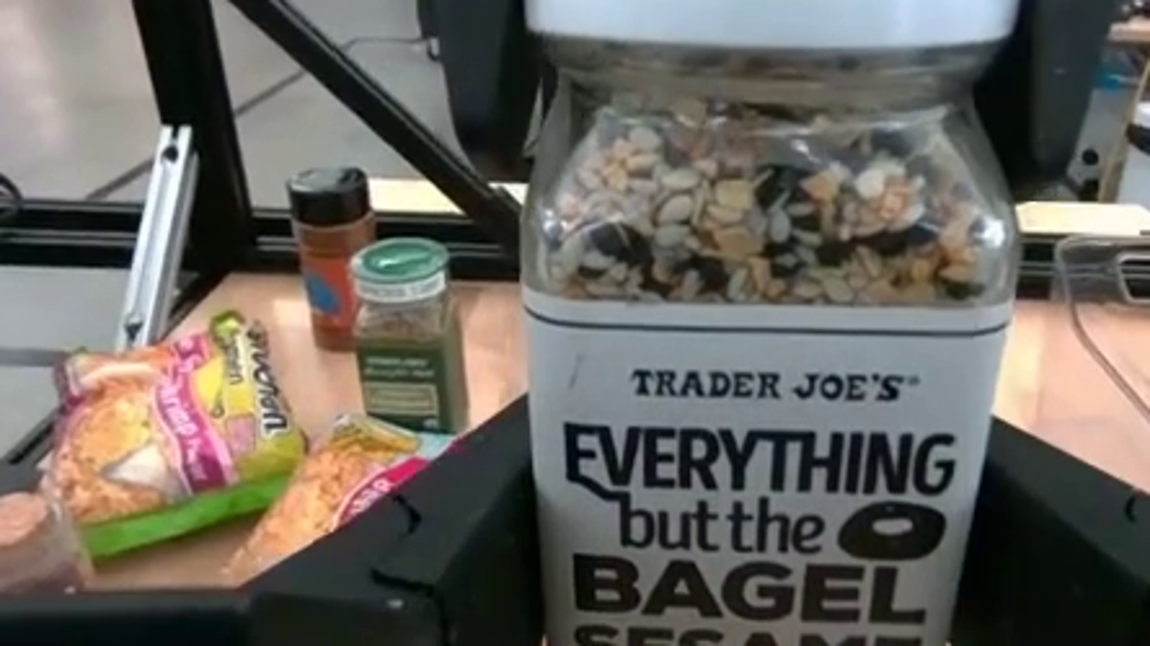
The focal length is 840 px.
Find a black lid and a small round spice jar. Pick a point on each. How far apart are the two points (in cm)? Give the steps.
Black lid: pixel (324, 187), depth ~ 47.2 cm
Small round spice jar: pixel (14, 554), depth ~ 29.8 cm
Gap in the image plane ~ 15.8 cm
Depth gap = 47.2 - 29.8 = 17.4 cm
Straight-line distance = sqrt(gap in the image plane**2 + depth gap**2) = sqrt(15.8**2 + 17.4**2) = 23.5 cm
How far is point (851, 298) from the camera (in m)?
0.068
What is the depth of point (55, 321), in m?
2.148
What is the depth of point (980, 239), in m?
0.068
